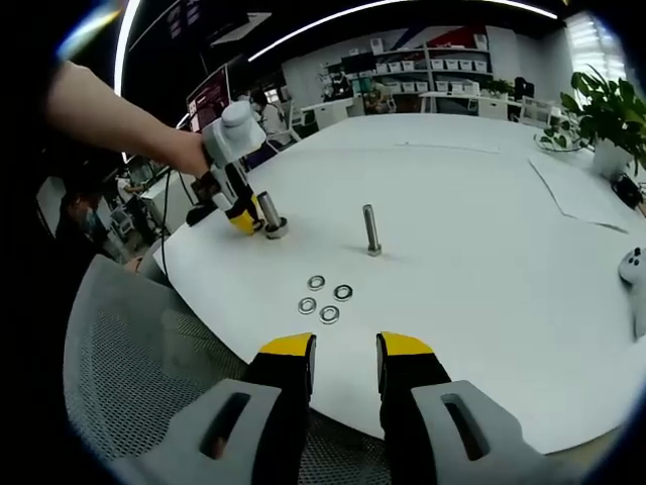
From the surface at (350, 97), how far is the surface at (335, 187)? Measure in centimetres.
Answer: 426.3 centimeters.
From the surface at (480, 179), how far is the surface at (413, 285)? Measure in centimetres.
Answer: 26.9 centimeters.
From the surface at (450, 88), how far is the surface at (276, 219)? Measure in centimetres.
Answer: 538.5 centimeters.
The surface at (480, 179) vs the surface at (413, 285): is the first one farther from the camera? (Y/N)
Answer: Y.
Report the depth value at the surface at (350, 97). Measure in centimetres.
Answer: 359.6 centimeters.
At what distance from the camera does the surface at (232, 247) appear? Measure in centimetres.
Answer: 32.7 centimeters.
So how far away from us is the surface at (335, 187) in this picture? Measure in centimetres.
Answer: 39.5 centimeters.
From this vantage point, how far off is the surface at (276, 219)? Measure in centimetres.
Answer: 30.4 centimeters.
